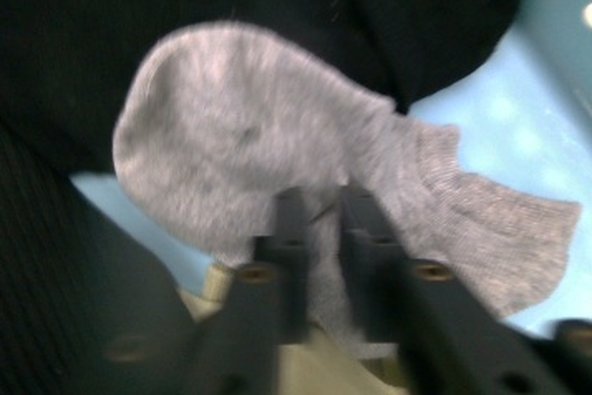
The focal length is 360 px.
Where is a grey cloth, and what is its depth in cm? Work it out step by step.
Position in the image: (247, 123)
Edge pixels: (131, 88), (541, 299)
Apparent span = √((541 − 131)² + (299 − 88)²) = 461 px
True span ≈ 12.1 cm
Depth = focal length × true span ÷ apparent span = 360 × 12.1 ÷ 461 = 9.4 cm
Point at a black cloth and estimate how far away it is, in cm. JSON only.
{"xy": [45, 53], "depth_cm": 11.4}
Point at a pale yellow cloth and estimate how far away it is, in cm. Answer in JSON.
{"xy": [320, 372], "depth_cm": 10.5}
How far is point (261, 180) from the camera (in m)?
0.093
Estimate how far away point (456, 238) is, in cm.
9.8
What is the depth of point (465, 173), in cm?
10.0
